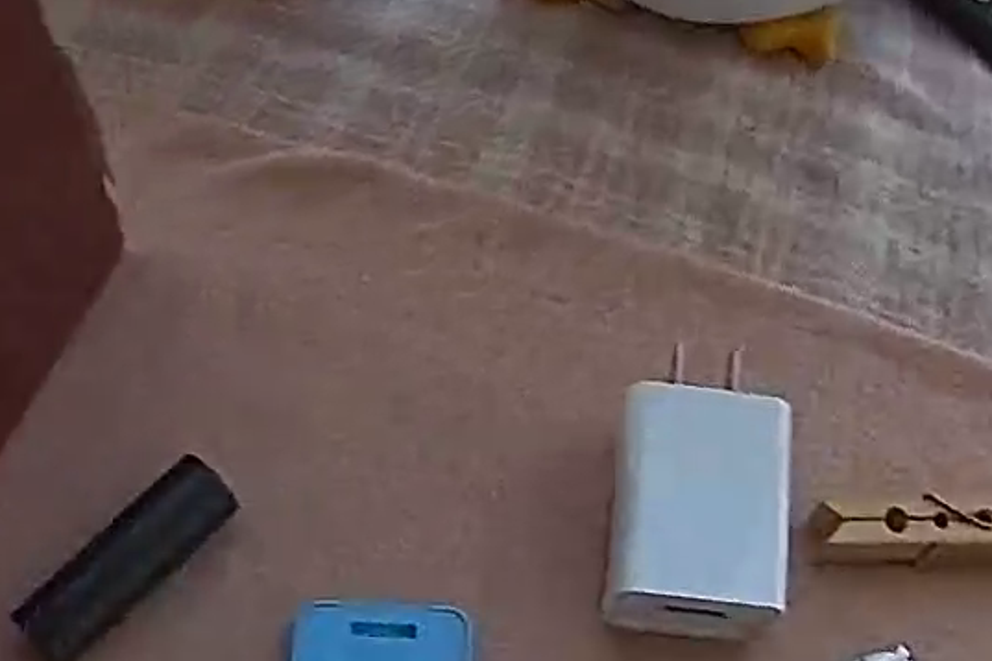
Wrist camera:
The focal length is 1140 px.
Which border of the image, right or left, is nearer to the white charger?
right
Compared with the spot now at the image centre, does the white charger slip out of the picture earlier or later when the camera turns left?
earlier
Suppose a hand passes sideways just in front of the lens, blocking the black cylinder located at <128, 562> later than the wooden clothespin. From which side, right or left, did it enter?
right
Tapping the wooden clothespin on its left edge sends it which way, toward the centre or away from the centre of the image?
away from the centre
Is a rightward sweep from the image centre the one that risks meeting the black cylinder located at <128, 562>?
no
